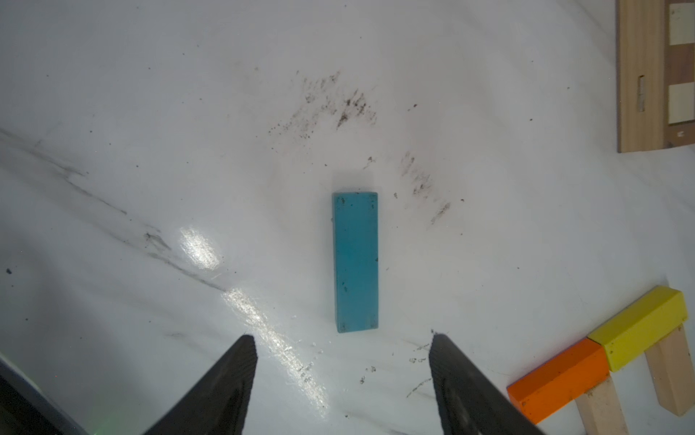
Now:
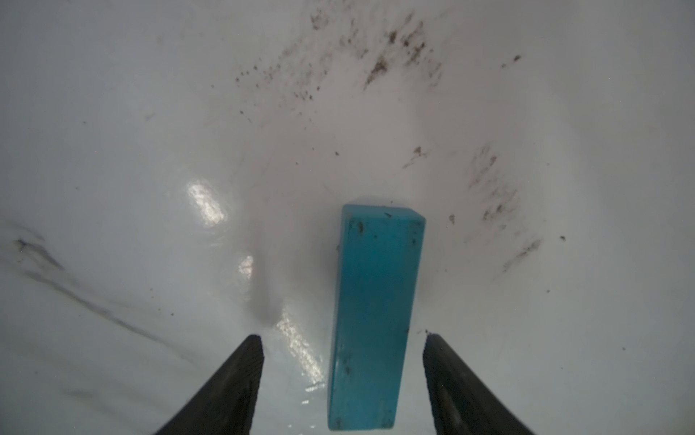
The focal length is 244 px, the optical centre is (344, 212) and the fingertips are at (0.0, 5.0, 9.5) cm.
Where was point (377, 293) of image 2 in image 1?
[356, 237]
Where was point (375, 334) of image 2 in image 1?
[358, 263]
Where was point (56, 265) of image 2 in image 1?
[166, 247]
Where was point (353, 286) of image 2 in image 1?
[342, 235]
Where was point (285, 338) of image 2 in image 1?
[303, 280]
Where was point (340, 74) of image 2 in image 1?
[323, 123]
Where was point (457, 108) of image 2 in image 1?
[388, 134]
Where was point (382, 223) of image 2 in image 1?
[354, 197]
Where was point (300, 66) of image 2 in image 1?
[302, 122]
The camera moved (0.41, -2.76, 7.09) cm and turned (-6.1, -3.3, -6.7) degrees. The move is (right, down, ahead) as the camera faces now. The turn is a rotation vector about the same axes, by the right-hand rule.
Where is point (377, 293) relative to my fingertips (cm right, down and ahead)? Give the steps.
In image 1: (356, 237)
Lens distortion: small
Without the rotation = (356, 237) rotated by (6.1, 3.3, 6.7) degrees = (369, 213)
Parallax in y = 213 - 293 = -80 px
Pixels from centre = 213 - 212 = 1 px
Depth = (focal length * move down - pixels from centre * move ahead) / parallax = (244 * (-2.76) - 1 * 7.09) / (-80) = (-673.44 - 7.09) / (-80) = -680.53 / (-80) = 8.5 cm
Right of the camera ~ 1.2 cm
Down from the camera ~ 2.6 cm
From the fingertips = (right, down, depth) - fingertips = (1.2, 2.6, 8.5) - (0.0, 5.0, 9.5) = (1.2, -2.4, -1.0) cm
Would closing now pinch that exact spot? no
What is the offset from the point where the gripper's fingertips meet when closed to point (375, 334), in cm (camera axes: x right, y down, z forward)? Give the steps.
In image 1: (358, 263)
Lens distortion: small
Without the rotation = (358, 263) rotated by (6.1, 3.3, 6.7) degrees = (367, 239)
Parallax in y = 239 - 334 = -95 px
Pixels from centre = 239 - 212 = 27 px
Depth = (focal length * move down - pixels from centre * move ahead) / parallax = (244 * (-2.76) - 27 * 7.09) / (-95) = (-673.44 - 191.43) / (-95) = -864.87 / (-95) = 9.1 cm
Right of the camera ~ 1.2 cm
Down from the camera ~ 4.3 cm
From the fingertips = (right, down, depth) - fingertips = (1.2, 4.3, 9.1) - (0.0, 5.0, 9.5) = (1.2, -0.7, -0.4) cm
Would closing now pinch that exact spot? yes
